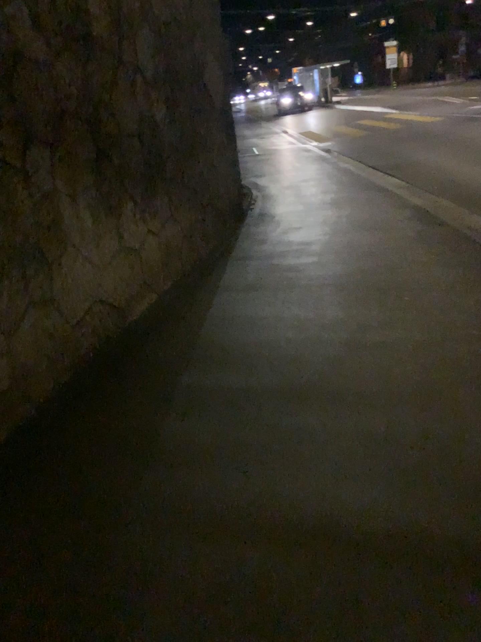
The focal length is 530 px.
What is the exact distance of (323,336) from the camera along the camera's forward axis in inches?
131

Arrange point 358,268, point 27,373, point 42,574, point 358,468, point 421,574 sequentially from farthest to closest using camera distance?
point 358,268 → point 27,373 → point 358,468 → point 42,574 → point 421,574

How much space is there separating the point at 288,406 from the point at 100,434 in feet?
3.04

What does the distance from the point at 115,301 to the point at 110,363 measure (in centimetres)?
57

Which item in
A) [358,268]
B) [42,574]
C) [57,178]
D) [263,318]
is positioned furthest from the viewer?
[358,268]

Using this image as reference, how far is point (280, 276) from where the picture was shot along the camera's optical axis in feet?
14.5

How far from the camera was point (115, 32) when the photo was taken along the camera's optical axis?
3680mm

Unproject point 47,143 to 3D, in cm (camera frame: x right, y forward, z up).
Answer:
(-107, 295, 95)

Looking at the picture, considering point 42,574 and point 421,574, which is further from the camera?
point 42,574

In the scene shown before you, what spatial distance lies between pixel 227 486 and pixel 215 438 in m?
0.33

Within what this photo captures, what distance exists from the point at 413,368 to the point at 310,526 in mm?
1273

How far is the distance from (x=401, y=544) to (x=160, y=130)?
12.0ft

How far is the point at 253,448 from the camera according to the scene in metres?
2.34

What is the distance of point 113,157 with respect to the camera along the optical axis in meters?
3.64

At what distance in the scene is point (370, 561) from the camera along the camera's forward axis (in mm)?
1727

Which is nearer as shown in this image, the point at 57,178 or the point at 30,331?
the point at 30,331

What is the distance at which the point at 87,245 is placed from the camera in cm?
332

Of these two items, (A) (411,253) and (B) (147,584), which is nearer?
(B) (147,584)

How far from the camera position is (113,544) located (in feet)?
6.25

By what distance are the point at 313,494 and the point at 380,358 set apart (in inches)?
46.0

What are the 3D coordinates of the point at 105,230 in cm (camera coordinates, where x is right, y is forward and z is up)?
(-90, 354, 56)

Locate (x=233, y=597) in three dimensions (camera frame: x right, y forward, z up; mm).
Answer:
(-20, 1662, -888)

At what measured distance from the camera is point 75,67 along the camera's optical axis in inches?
126
